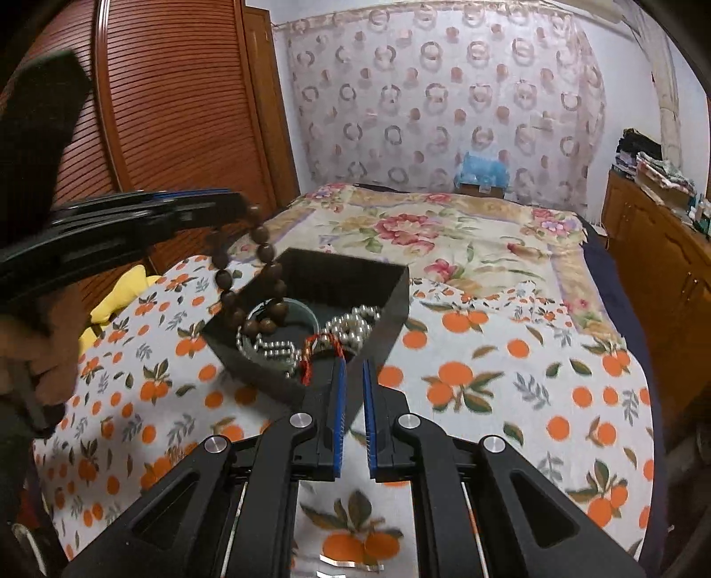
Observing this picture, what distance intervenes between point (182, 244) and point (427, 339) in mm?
989

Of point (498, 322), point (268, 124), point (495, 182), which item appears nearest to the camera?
point (498, 322)

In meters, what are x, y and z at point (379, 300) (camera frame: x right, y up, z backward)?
(0.023, 0.000, -0.248)

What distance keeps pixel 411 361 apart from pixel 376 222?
0.955 meters

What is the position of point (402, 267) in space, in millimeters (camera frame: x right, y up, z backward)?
(40, 27, -220)

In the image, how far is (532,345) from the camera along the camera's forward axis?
0.203 m

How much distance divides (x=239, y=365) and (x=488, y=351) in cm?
20.0

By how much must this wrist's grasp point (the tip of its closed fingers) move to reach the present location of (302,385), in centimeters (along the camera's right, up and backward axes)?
(-3.0, -1.1, -1.8)

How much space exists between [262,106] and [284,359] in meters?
1.325

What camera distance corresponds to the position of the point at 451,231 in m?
0.976

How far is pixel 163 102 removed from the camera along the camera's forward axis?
59.4cm

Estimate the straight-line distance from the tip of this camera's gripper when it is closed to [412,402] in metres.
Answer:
0.082

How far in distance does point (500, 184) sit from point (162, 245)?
188.5 centimetres

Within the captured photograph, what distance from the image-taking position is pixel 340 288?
26.2 cm

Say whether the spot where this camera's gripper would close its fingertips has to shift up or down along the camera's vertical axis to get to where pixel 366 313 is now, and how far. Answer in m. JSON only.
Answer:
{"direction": "up", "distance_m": 0.025}

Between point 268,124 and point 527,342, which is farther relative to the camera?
point 268,124

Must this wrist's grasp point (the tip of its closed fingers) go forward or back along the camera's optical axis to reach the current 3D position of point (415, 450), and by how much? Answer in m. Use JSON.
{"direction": "back", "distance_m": 0.058}

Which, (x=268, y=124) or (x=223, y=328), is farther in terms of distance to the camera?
(x=268, y=124)

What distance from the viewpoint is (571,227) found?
0.887m

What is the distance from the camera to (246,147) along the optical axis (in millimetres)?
1046

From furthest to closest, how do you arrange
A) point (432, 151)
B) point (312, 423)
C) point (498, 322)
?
point (432, 151)
point (498, 322)
point (312, 423)

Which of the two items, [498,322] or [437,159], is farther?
[437,159]

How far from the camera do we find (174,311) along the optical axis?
31.5cm

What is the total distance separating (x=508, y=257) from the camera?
0.791 meters

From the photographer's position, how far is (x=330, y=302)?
277mm

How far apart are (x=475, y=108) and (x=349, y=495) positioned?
2022 millimetres

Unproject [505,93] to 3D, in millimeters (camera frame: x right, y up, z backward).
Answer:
(984, 1342, -1185)
